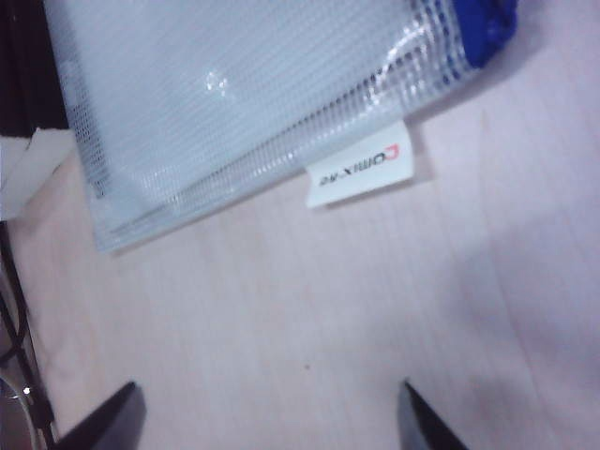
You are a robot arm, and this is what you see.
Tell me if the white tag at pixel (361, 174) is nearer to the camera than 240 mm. Yes.
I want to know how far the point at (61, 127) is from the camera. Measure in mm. Approximately 260 mm.
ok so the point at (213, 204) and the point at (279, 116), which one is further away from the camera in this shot The point at (213, 204).
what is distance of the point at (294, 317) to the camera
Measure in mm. Approximately 158 mm.
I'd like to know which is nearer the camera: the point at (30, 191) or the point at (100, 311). The point at (100, 311).
